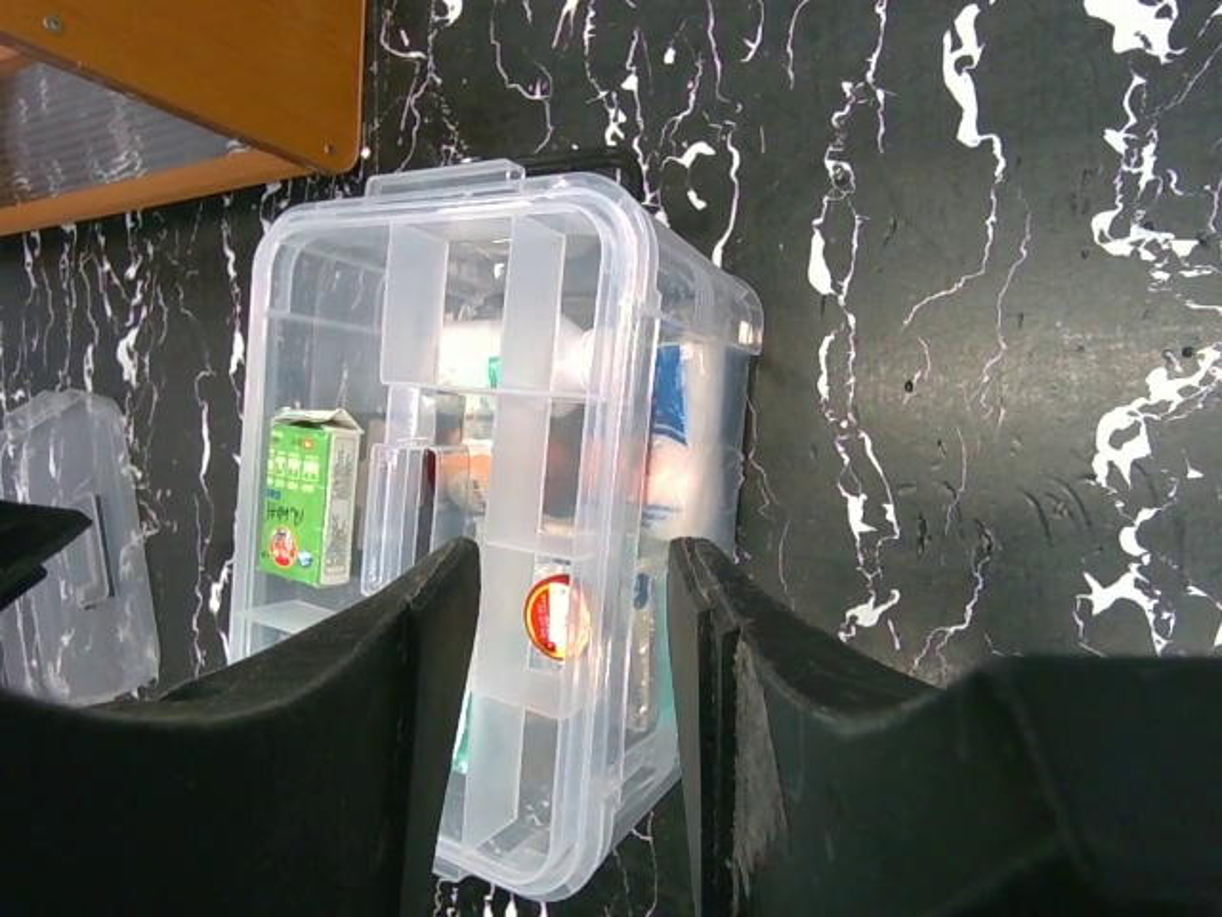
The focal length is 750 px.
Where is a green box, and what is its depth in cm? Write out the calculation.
Pixel: (316, 444)
Opposite edges: (303, 583), (316, 411)
Span in pixels = sqrt((316 - 303)**2 + (583 - 411)**2) = 172 px
Real span ~ 6.1 cm
Distance from the camera = focal length * real span / span in pixels = 750 * 6.1 / 172 = 26.6 cm
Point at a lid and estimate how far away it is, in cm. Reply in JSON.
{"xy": [79, 639], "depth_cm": 57.3}
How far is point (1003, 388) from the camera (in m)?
0.270
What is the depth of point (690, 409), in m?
0.293
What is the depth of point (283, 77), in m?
0.377
